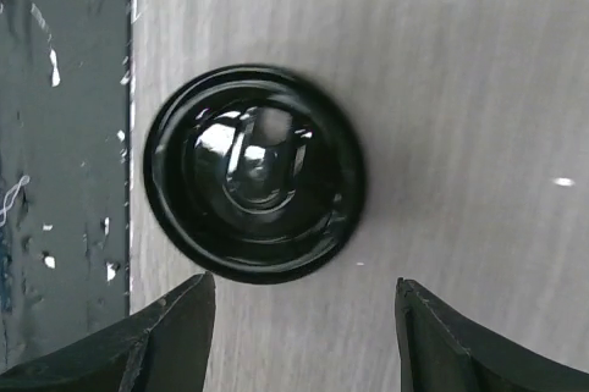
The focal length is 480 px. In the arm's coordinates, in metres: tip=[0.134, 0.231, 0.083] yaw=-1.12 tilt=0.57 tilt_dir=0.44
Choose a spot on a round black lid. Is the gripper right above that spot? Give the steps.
Round black lid: pixel (254, 165)
Going straight down, the gripper lands at: (304, 229)
Offset right in the picture ≈ -0.021 m
Offset up in the picture ≈ 0.028 m
Picture right, in the arm's axes = (cos(yaw), sin(yaw)) = (cos(-1.12), sin(-1.12)) = (0.436, -0.900)
Picture up, in the arm's axes = (-sin(yaw), cos(yaw)) = (0.900, 0.436)
Move = offset right × picture right + offset up × picture up = -0.021 × (0.436, -0.900) + 0.028 × (0.900, 0.436) = (0.016, 0.031) m
New position = tip + move = (0.134, 0.231) + (0.016, 0.031) = (0.150, 0.262) m
Distance to move = √(0.016² + 0.031²) = 0.035 m
Lined up (within 0.02 m)? 0.035 ≥ 0.02, so no
